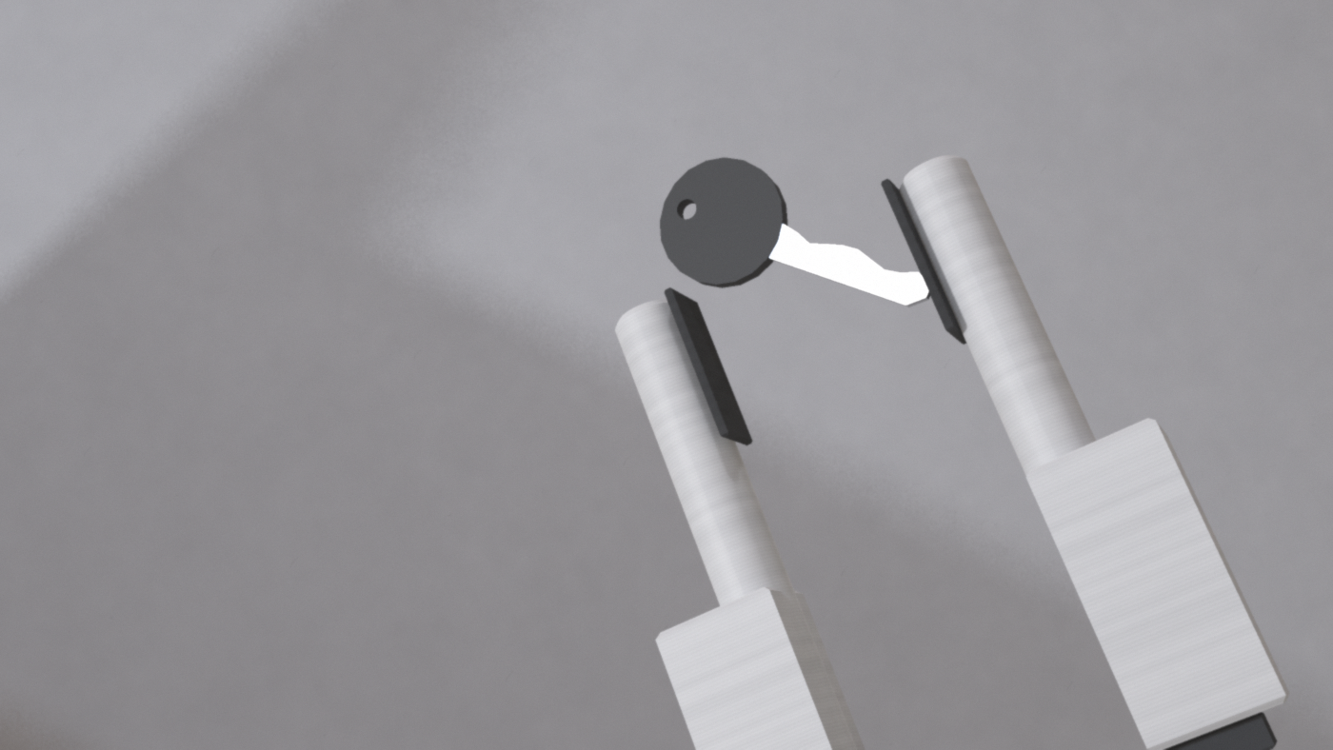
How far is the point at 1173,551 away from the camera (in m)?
0.284

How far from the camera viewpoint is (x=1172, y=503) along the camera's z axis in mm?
285

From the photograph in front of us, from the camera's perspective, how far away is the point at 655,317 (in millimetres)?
328

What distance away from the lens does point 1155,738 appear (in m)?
0.281

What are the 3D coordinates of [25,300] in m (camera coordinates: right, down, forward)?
(-0.514, -0.060, 1.386)

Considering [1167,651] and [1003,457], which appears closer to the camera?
[1167,651]

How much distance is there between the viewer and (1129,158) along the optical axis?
1.425 metres

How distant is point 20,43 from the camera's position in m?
1.454

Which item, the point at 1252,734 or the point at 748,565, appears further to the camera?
the point at 748,565

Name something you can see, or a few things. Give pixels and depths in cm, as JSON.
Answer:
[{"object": "key", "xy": [759, 236], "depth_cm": 32.8}]

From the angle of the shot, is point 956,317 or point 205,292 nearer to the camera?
point 956,317

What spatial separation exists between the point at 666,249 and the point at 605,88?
1.130m

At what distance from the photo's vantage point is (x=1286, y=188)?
55.79 inches

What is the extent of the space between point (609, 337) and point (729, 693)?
42.35 inches

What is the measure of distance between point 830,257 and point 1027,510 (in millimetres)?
1052

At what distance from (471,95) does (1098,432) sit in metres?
0.579

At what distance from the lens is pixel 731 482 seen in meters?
0.319

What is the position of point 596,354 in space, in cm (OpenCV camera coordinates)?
(-5.6, -1.6, 137.4)
